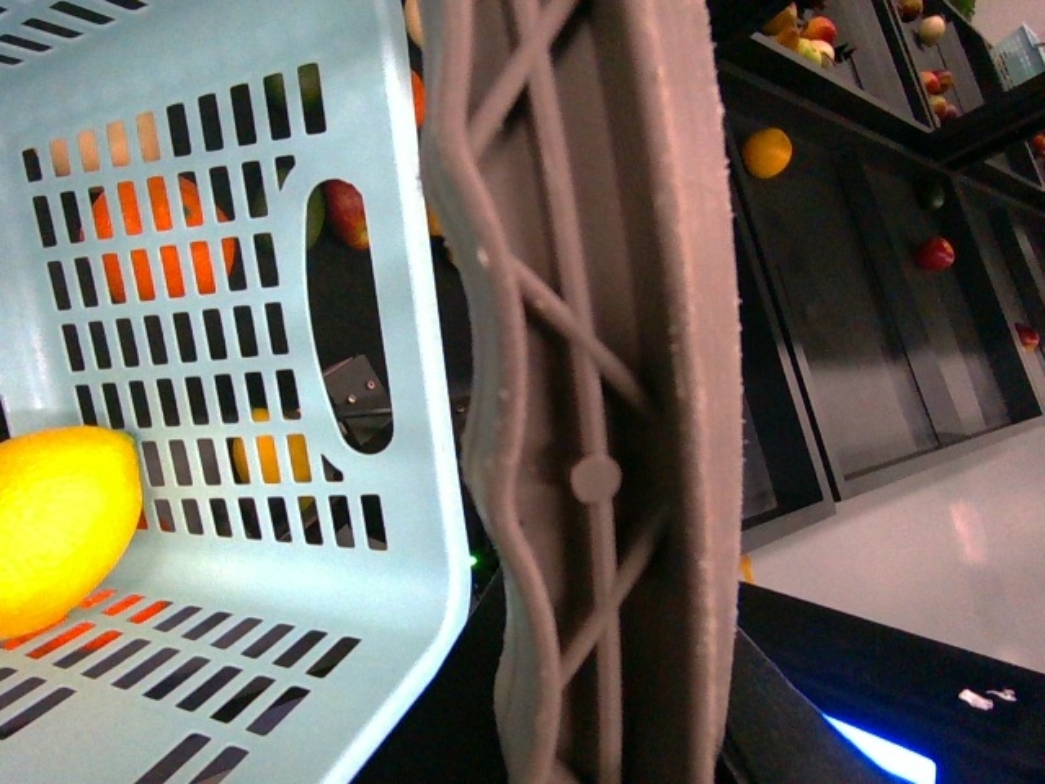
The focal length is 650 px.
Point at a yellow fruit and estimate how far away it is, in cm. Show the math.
Location: (71, 482)
Edges: (71, 428), (71, 608)
Apparent size = 608 − 428 = 180 px
Physical size ≈ 7.4 cm
Depth = focal length × physical size / apparent size = 650 × 7.4 / 180 = 26.7 cm
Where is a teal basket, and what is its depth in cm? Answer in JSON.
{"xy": [273, 619], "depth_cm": 26.0}
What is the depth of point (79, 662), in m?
0.24
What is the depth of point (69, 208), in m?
0.28
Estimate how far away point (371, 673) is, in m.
0.23
